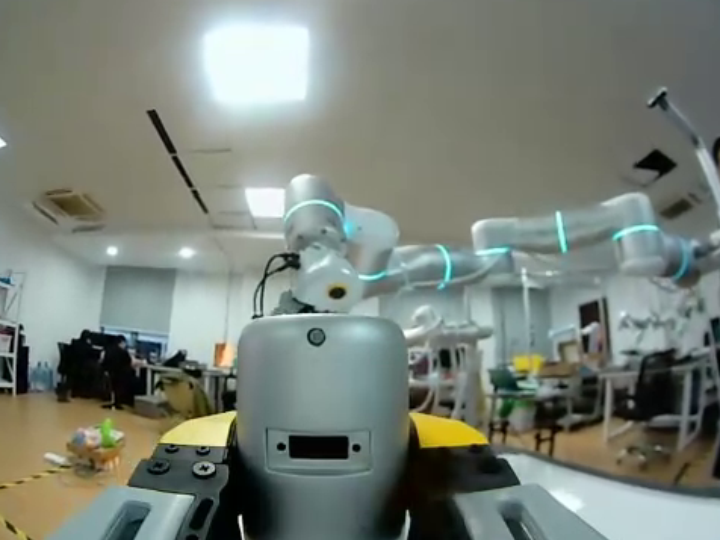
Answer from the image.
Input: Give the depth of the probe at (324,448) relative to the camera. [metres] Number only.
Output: 0.07
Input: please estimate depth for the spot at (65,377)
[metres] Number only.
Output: 3.15
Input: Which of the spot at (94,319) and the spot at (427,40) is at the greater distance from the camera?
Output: spot at (94,319)
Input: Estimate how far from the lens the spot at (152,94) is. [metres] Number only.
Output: 1.62
